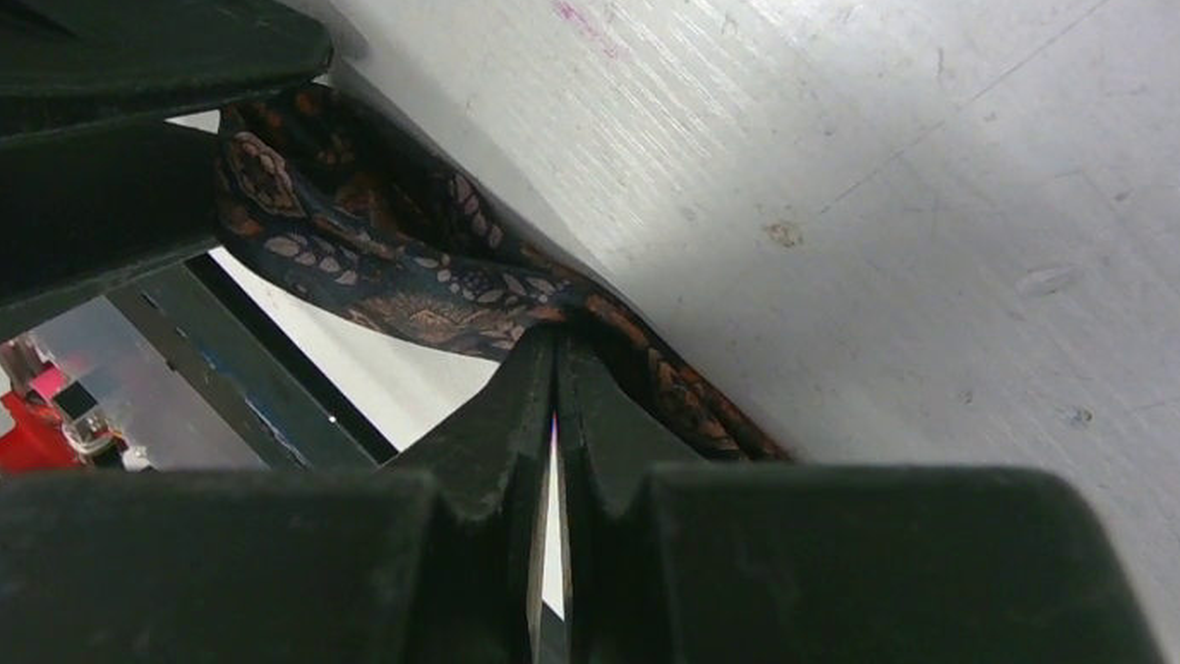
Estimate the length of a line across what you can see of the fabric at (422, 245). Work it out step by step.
Physical size ≈ 10.4 cm
Endpoints: (221, 145), (725, 396)
Apparent size = √((725 - 221)² + (396 - 145)²) = 563 px
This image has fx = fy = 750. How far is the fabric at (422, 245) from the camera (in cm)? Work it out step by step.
Distance = focal length × physical size / apparent size = 750 × 10.4 / 563 = 13.9 cm
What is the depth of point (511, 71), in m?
0.121
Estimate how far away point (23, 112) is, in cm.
10.6
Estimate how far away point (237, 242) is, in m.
0.144
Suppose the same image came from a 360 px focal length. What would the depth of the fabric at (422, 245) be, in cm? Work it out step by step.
Distance = focal length × physical size / apparent size = 360 × 10.4 / 563 = 6.7 cm
